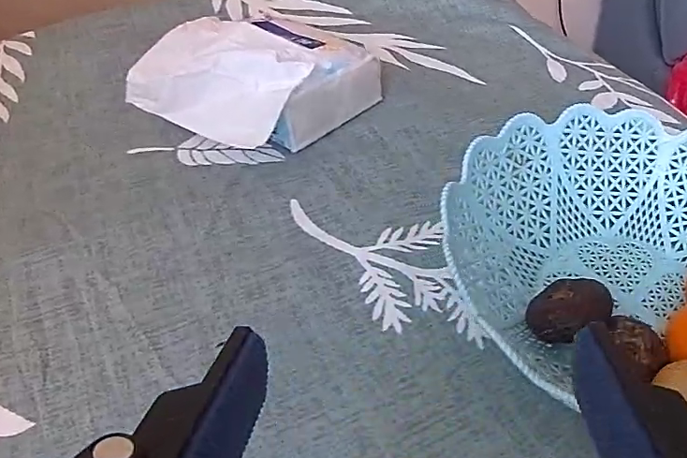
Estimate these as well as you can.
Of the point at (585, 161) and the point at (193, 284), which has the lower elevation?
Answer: The point at (193, 284) is lower.
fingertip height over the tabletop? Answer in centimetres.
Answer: The tips are 12.0 centimetres up.
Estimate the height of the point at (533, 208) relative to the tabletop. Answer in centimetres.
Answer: Its height is 1.6 centimetres.
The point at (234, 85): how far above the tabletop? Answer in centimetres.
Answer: It's 4.6 centimetres up.
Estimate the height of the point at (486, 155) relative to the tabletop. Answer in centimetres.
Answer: Its height is 4.8 centimetres.
